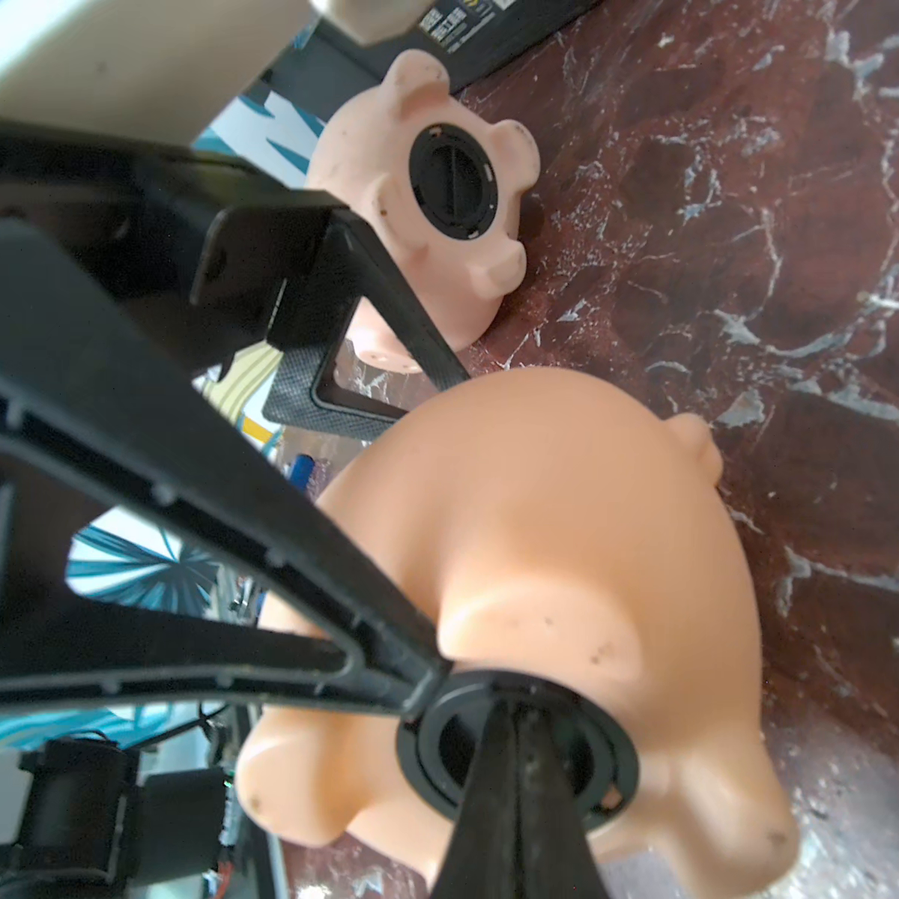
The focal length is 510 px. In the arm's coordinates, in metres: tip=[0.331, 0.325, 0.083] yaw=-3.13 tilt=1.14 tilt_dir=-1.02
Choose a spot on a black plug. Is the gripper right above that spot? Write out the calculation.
Black plug: at (613, 766)
Spot straight below the gripper: (515, 731)
Error right in the picture ≈ 0.020 m
Error up in the picture ≈ -0.004 m
Picture right, in the arm's axes = (cos(yaw), sin(yaw)) = (cos(-3.13), sin(-3.13)) = (-1.000, -0.012)
Picture up, in the arm's axes = (-sin(yaw), cos(yaw)) = (0.012, -1.000)
Move = error right × picture right + error up × picture up = 0.020 × (-1.000, -0.012) + (-0.004) × (0.012, -1.000) = (-0.020, 0.004) m
Goal = tip + move = (0.331, 0.325) + (-0.020, 0.004) = (0.311, 0.329) m
Distance to move = √((-0.020)² + 0.004²) = 0.02040 m
Lined up (within 0.02 m)? 0.02040 ≥ 0.02, so no
